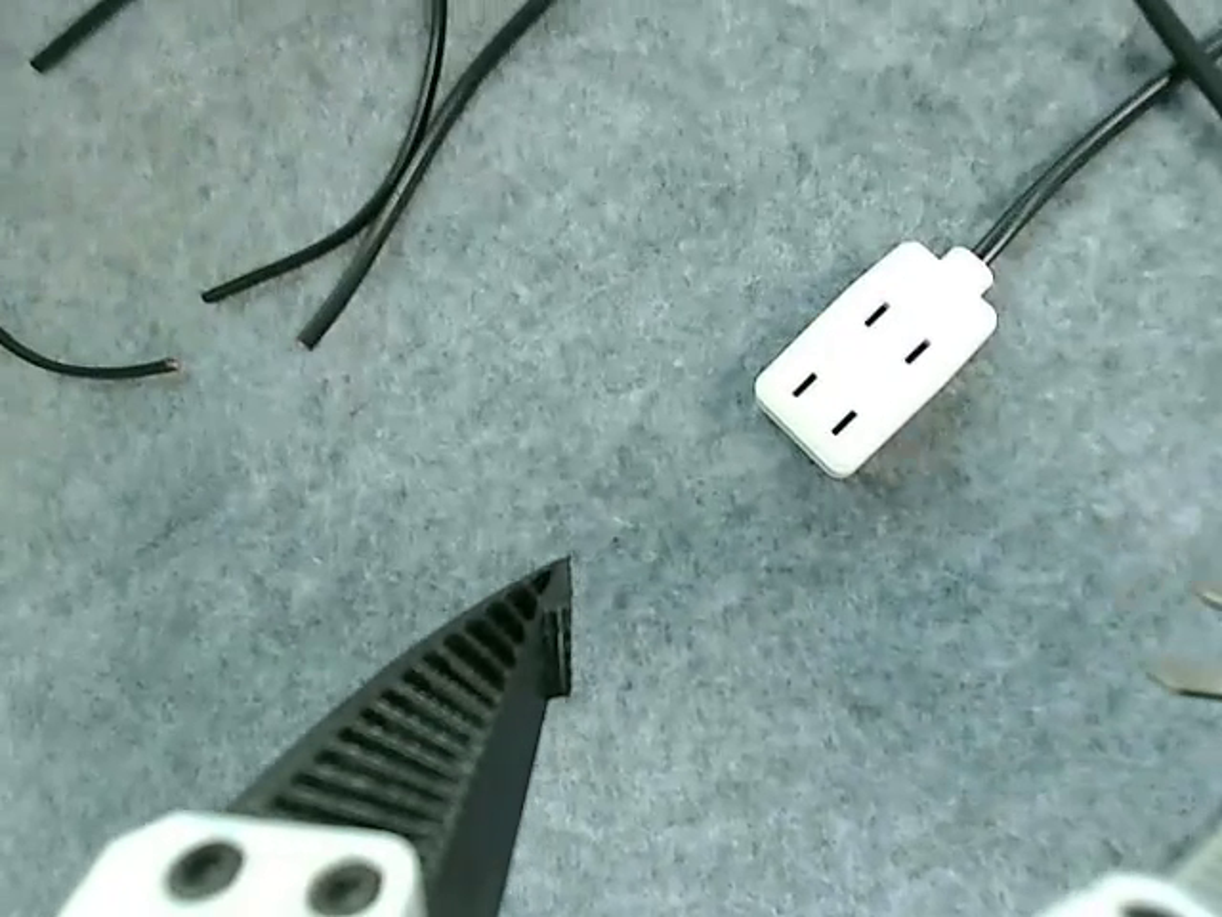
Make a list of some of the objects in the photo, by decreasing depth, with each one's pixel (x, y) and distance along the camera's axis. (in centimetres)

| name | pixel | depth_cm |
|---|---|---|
| black cable | [25, 354] | 27.0 |
| black cable | [1053, 178] | 19.2 |
| metal prong | [1177, 675] | 18.6 |
| white power outlet | [913, 319] | 18.5 |
| black cable | [1192, 60] | 18.1 |

